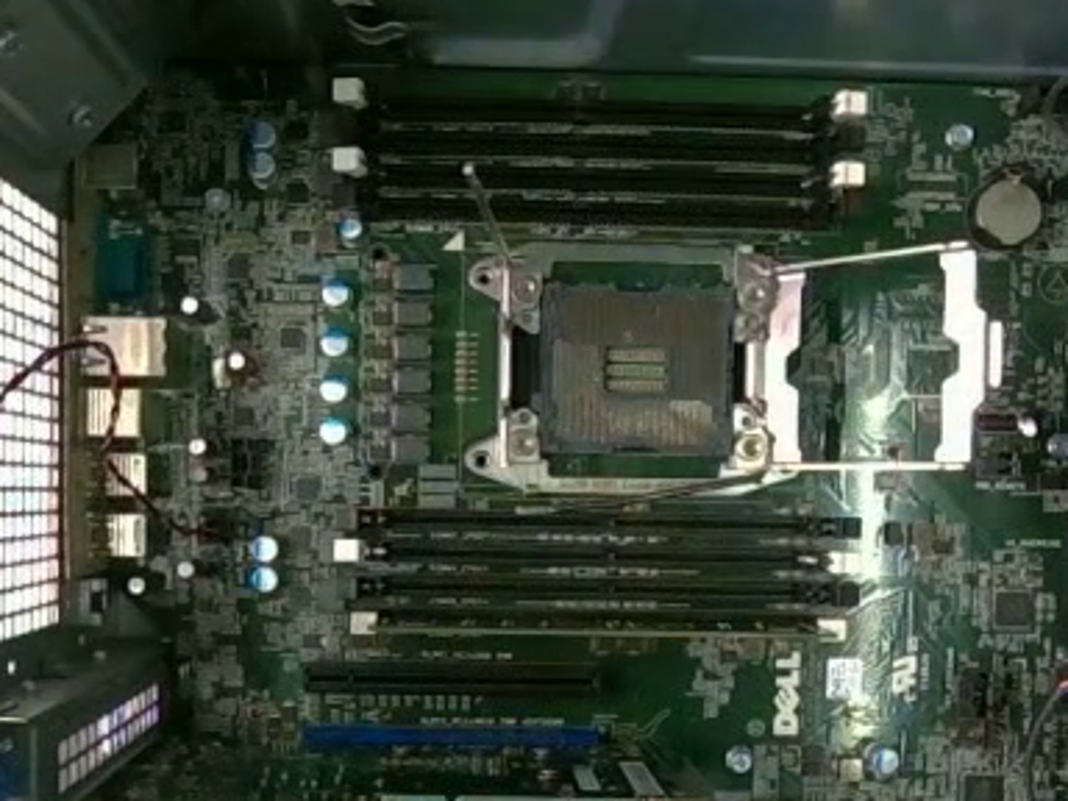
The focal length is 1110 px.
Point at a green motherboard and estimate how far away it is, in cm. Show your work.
Location: (596, 438)
Edge pixels: (99, 520), (1061, 557)
Apparent span = sqrt((1061 - 99)**2 + (557 - 520)**2) = 963 px
Real span ~ 29.8 cm
Distance = focal length * real span / apparent span = 1110 * 29.8 / 963 = 34.3 cm
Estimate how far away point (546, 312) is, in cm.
33.7
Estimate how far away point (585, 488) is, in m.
0.343
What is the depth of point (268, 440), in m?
0.342
